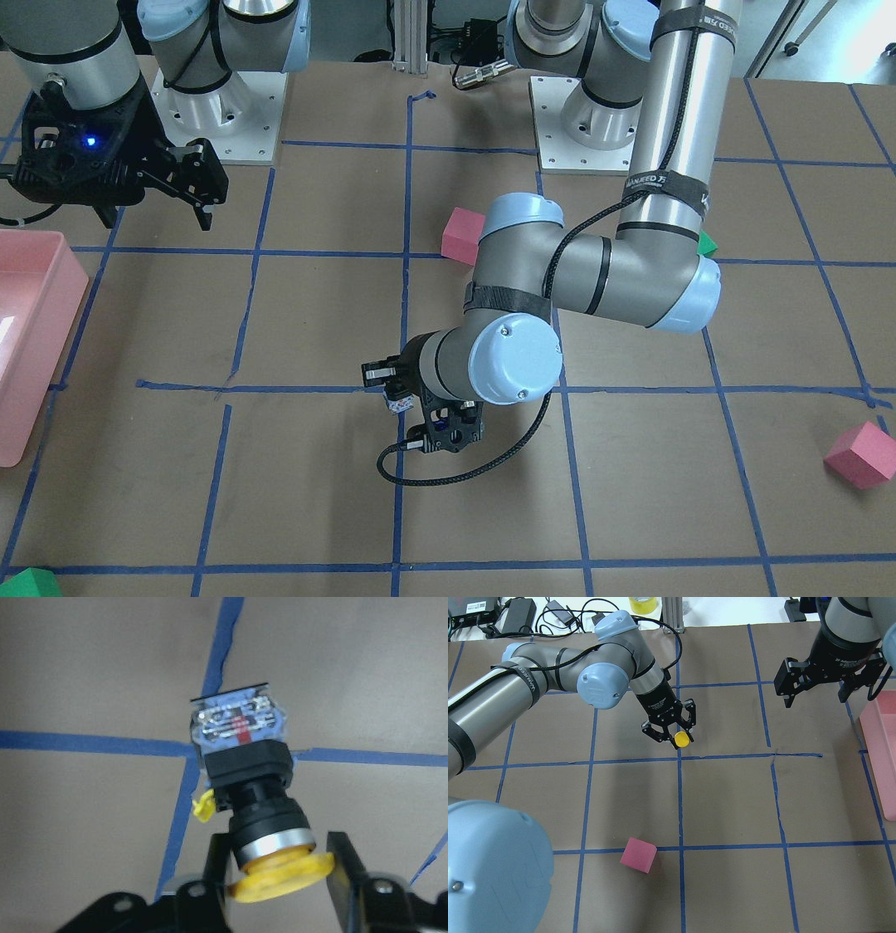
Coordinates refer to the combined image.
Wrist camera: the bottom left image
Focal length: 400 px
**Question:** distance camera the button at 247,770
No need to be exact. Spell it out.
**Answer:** fifteen centimetres

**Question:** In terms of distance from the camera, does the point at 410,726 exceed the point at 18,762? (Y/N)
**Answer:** Y

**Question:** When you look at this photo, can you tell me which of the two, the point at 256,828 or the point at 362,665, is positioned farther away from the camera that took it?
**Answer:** the point at 362,665

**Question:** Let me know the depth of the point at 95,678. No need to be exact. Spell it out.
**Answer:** nineteen centimetres

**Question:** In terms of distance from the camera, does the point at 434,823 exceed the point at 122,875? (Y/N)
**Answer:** Y

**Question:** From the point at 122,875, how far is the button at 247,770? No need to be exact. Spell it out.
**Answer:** sixteen centimetres

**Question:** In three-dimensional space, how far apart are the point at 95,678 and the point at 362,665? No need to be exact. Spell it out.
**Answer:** fourteen centimetres

